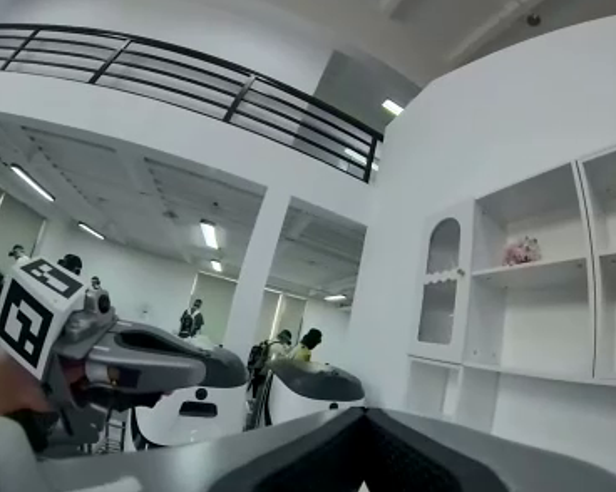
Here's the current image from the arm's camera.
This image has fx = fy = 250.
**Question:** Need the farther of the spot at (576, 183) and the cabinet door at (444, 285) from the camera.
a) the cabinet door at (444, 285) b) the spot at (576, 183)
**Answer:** a)

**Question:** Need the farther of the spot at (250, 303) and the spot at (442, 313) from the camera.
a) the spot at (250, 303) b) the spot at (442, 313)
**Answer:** a)

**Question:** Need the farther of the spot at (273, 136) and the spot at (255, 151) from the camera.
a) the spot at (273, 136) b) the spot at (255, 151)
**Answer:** a)

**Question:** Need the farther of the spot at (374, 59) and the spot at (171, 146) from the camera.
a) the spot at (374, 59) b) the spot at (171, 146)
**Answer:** a)

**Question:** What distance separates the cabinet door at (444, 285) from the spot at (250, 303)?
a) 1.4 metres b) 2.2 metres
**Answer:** a)

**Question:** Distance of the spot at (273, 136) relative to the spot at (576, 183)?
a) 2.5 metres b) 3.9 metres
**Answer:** a)

